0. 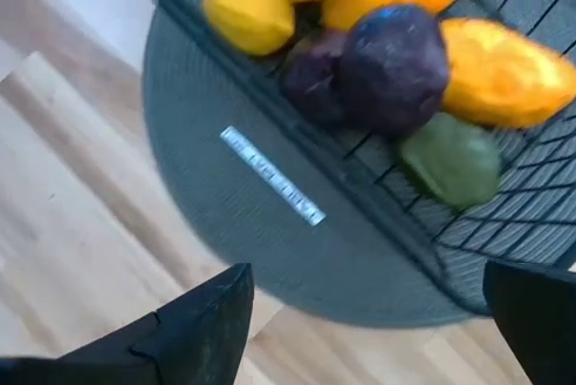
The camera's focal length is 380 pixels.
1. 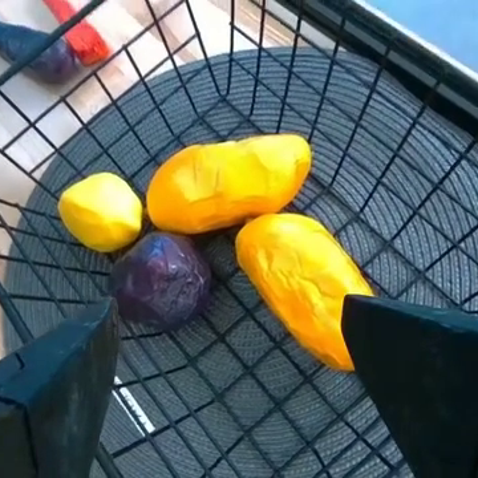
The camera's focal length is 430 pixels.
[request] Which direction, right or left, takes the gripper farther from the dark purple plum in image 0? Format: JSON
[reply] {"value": "left"}
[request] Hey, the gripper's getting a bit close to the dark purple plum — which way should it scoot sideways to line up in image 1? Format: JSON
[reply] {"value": "left"}
